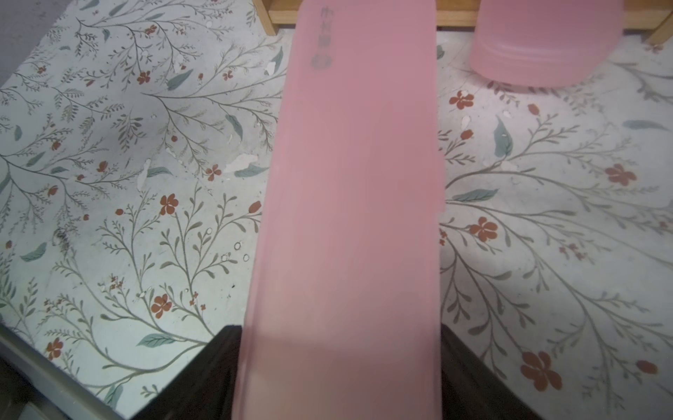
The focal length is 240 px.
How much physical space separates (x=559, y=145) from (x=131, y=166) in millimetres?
365

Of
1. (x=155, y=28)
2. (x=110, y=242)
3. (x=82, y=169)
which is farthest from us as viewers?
(x=155, y=28)

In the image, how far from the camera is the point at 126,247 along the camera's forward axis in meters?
0.204

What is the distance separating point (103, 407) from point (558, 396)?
285 mm

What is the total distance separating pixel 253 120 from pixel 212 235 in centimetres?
10.6

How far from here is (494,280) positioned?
14.5cm

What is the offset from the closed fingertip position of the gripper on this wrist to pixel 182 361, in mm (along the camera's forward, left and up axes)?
(70, 106, -50)

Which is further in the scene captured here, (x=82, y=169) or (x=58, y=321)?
(x=82, y=169)

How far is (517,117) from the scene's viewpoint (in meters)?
0.175

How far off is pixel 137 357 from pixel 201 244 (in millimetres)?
85

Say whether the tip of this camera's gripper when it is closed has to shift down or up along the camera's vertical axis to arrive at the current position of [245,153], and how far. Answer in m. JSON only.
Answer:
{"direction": "up", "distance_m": 0.096}

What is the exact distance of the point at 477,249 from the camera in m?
0.152

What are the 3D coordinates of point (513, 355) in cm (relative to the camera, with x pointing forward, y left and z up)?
(13.2, -10.1, -7.8)

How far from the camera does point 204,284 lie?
0.180 meters

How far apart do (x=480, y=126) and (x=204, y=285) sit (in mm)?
237

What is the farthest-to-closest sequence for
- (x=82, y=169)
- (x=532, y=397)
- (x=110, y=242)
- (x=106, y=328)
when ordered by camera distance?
1. (x=82, y=169)
2. (x=110, y=242)
3. (x=106, y=328)
4. (x=532, y=397)

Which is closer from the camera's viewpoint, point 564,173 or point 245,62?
point 564,173

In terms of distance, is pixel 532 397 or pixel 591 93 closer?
pixel 532 397

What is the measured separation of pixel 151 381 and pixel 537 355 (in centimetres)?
24.6

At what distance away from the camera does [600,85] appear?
0.171m

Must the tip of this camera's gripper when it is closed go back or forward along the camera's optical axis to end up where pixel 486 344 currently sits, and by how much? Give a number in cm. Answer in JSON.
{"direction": "forward", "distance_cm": 4.0}

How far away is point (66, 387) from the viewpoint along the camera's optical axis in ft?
0.574

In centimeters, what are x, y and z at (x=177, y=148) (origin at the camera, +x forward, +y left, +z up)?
(23.0, 15.3, 5.4)

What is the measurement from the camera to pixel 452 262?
0.499 ft

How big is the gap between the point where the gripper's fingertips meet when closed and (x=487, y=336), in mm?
100

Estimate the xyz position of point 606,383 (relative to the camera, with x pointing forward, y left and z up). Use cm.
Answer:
(12.1, -14.1, -8.5)

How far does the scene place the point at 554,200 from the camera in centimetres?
15.2
